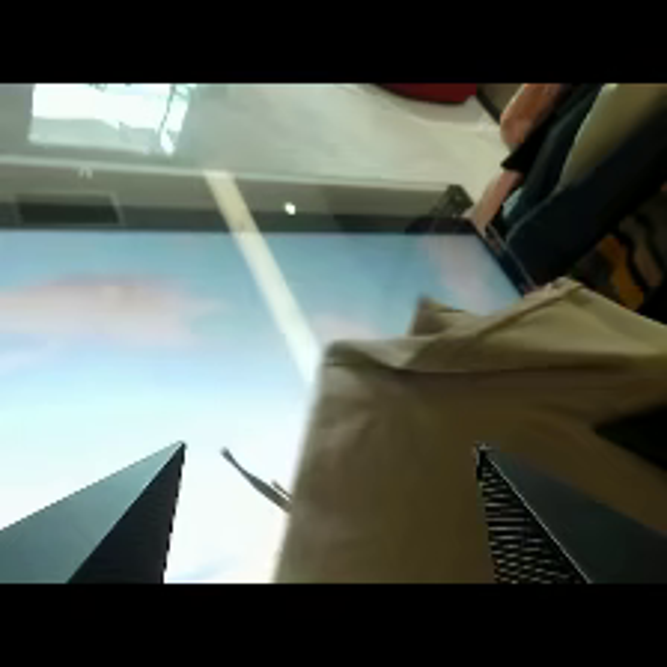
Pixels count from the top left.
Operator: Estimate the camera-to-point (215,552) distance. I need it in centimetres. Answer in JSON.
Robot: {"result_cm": 58.0}
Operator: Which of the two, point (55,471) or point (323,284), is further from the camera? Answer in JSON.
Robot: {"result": "point (323,284)"}
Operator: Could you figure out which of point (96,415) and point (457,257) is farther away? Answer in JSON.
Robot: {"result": "point (457,257)"}
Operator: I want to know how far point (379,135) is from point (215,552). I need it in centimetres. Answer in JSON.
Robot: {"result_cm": 209.0}
